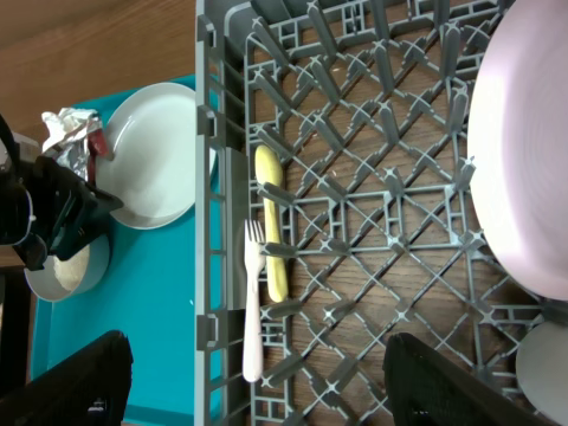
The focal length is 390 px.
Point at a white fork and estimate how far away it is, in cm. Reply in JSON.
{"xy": [253, 231], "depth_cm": 39.3}
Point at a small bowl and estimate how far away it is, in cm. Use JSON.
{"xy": [45, 285], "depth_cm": 49.7}
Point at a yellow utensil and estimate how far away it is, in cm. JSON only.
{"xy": [269, 173], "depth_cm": 38.8}
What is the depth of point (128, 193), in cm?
50.3
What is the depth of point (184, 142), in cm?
48.0
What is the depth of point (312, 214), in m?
0.392
